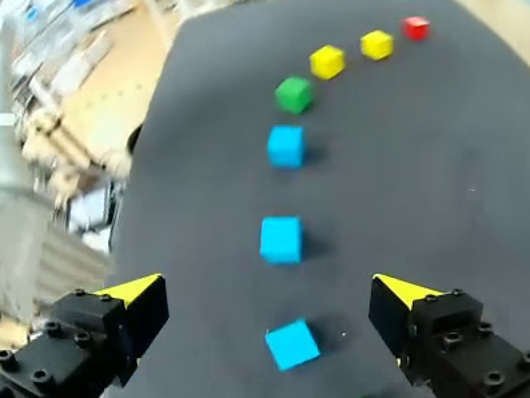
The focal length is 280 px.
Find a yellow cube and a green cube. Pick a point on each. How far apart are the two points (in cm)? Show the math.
Yellow cube: pixel (327, 62), depth ≈ 34.8 cm
Green cube: pixel (294, 92), depth ≈ 31.7 cm
Difference across the image ≈ 7.3 cm
Depth difference = 34.8 − 31.7 = 3.1 cm
Straight-line distance = √(difference across the image² + depth difference²) = √(7.3² + 3.1²) = 7.9 cm
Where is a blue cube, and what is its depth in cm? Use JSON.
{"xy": [291, 343], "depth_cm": 17.5}
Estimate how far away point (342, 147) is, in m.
0.299
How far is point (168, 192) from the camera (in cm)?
30.6
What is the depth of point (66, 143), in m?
1.623
